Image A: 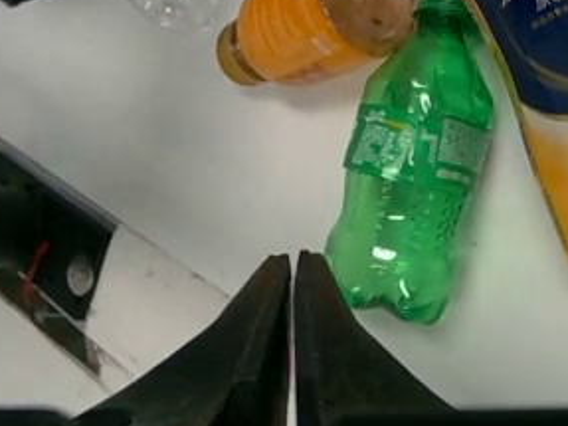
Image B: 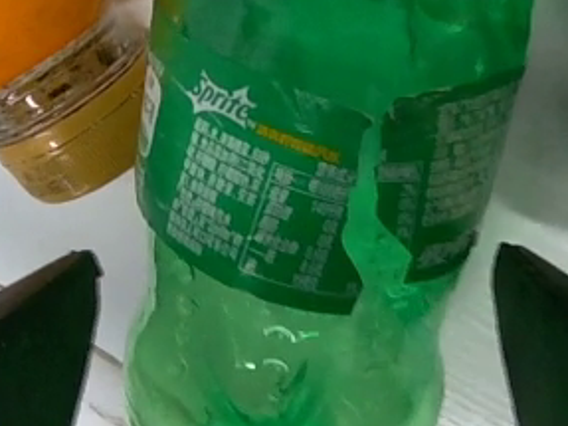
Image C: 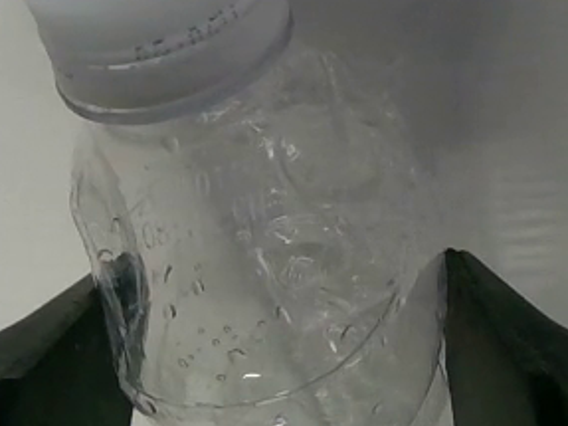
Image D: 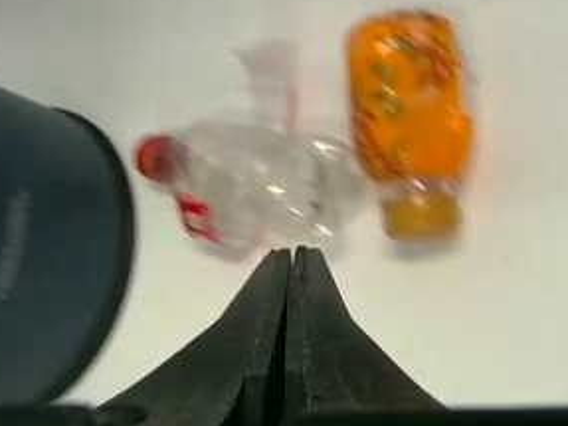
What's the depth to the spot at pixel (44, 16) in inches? 25.0
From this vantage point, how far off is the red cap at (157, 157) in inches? 20.1
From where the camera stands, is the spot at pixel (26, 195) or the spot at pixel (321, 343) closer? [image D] spot at pixel (321, 343)
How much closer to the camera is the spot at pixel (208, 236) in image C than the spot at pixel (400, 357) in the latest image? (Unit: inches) 12.0
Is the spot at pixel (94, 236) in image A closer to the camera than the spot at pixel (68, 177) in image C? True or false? False.
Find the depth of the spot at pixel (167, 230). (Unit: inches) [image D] 20.6
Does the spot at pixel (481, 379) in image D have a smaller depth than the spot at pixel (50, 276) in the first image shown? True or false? True.
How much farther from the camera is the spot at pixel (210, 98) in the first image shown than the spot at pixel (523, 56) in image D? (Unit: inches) 3.0
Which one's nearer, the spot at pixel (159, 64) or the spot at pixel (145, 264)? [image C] spot at pixel (159, 64)
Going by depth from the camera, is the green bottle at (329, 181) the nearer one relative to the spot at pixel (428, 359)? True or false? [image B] True.
